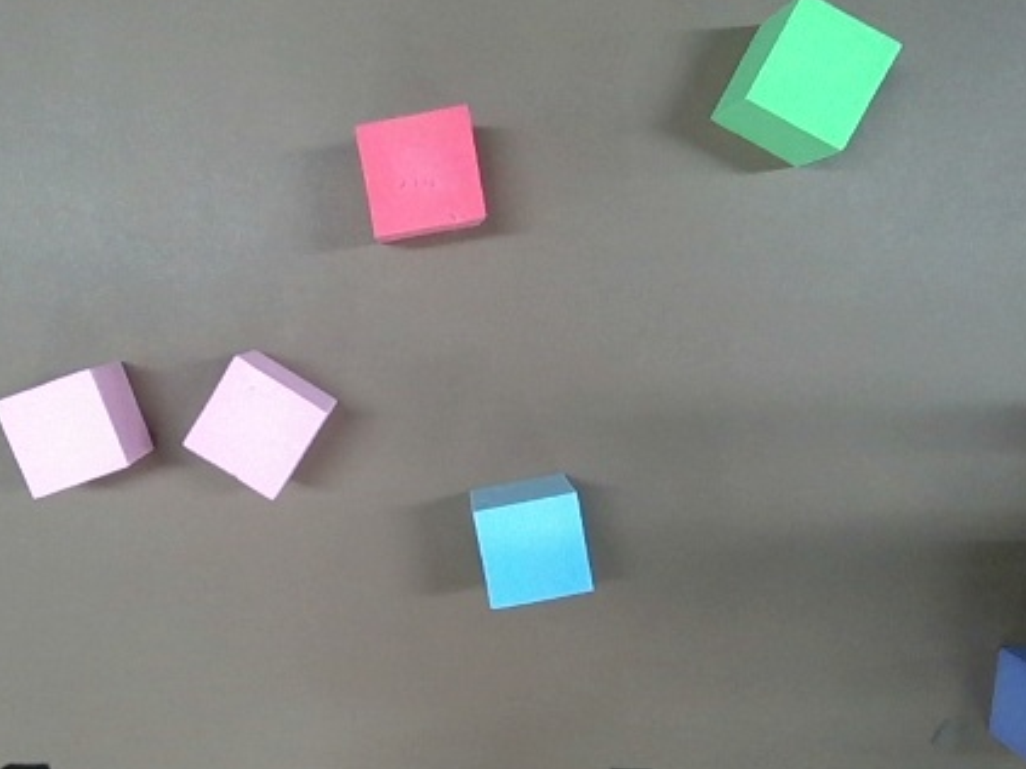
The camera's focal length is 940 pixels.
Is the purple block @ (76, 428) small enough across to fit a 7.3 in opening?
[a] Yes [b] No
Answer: a
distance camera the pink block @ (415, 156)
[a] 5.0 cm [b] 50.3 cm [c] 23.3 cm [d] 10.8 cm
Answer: b
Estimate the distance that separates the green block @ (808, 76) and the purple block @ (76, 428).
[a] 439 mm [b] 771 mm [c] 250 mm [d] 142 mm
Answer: a
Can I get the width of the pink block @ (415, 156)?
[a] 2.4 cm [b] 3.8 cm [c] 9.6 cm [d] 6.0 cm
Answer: d
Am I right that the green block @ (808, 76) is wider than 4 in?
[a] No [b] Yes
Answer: a
